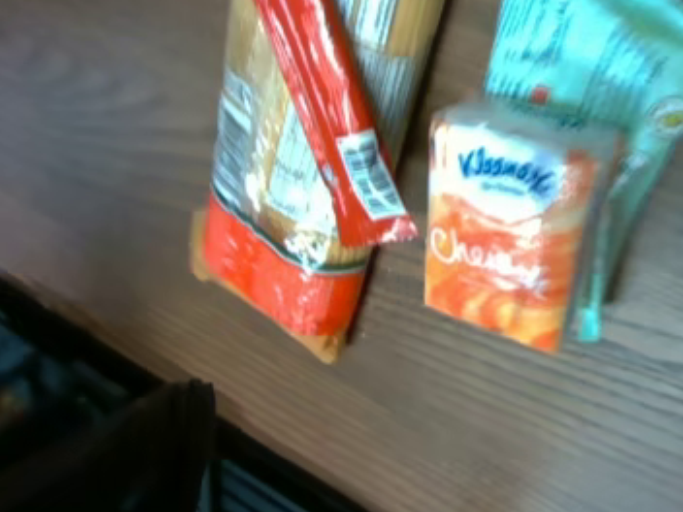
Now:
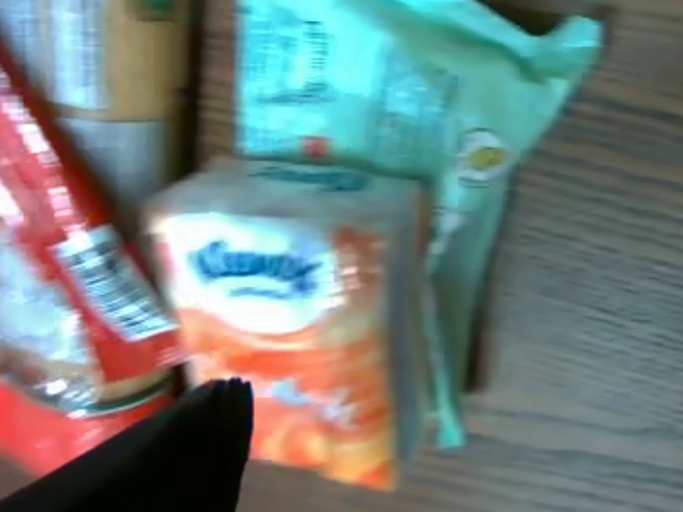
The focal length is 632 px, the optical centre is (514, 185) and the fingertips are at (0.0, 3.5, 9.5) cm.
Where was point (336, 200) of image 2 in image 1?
[566, 132]
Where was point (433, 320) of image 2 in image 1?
[604, 235]
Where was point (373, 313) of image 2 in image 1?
[579, 215]
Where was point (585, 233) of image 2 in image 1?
out of view
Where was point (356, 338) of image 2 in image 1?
[563, 231]
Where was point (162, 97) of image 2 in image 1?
[421, 41]
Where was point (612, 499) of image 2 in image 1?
out of view
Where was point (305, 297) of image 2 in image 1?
[537, 196]
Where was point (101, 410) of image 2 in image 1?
[326, 270]
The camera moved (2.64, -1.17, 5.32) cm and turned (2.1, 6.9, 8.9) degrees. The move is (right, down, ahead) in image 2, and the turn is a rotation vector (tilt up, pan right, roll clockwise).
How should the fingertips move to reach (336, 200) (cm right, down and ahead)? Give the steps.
In image 1: (566, 132)
Lens distortion: small
Corrected for the turn = (566, 132) rotated by (-2.1, -6.9, -8.9) degrees = (483, 154)
Parallax in x = 483 - 336 = 147 px
Pixels from centre = 483 - 514 = -31 px
Depth = (focal length * move right - pixels from centre * move ahead) / parallax = (632 * 2.64 - (-31) * 5.32) / 147 = (1668.48 - (-164.92)) / 147 = 1833.4 / 147 = 12.5 cm
Right of the camera = (x - centre x) * depth / focal length = (336 - 514) * 12.5 / 632 = -3.5 cm
Down from the camera = (y - centre y) * depth / focal length = (200 - 185) * 12.5 / 632 = 0.3 cm
Offset = (right, down, depth) - fingertips = (-3.5, 0.3, 12.5) - (0.0, 3.5, 9.5) = (-3.5, -3.2, 3.0) cm
If I closed now, would that point be between the fingertips? no
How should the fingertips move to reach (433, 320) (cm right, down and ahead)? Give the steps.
In image 1: (604, 235)
Lens distortion: small
Corrected for the turn = (604, 235) rotated by (-2.1, -6.9, -8.9) degrees = (536, 249)
Parallax in x = 536 - 433 = 103 px
Pixels from centre = 536 - 514 = 22 px
Depth = (focal length * move right - pixels from centre * move ahead) / parallax = (632 * 2.64 - 22 * 5.32) / 103 = (1668.48 - 117.04) / 103 = 1551.44 / 103 = 15.1 cm
Right of the camera = (x - centre x) * depth / focal length = (433 - 514) * 15.1 / 632 = -1.9 cm
Down from the camera = (y - centre y) * depth / focal length = (320 - 185) * 15.1 / 632 = 3.2 cm
Offset = (right, down, depth) - fingertips = (-1.9, 3.2, 15.1) - (0.0, 3.5, 9.5) = (-1.9, -0.3, 5.6) cm
If I closed now, would that point be between the fingertips? no
